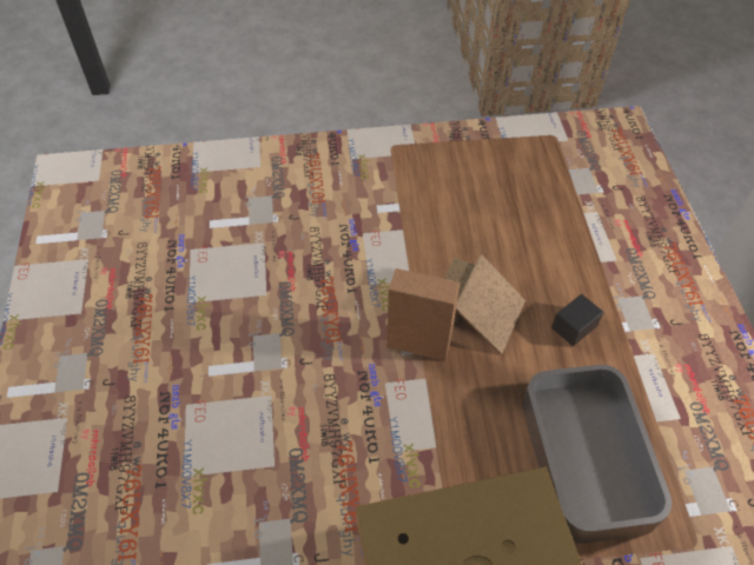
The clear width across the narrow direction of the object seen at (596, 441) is 100 millimetres.
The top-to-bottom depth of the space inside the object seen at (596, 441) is 34 millimetres.
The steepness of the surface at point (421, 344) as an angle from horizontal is 90 deg.
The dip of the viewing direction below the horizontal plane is 54 deg.
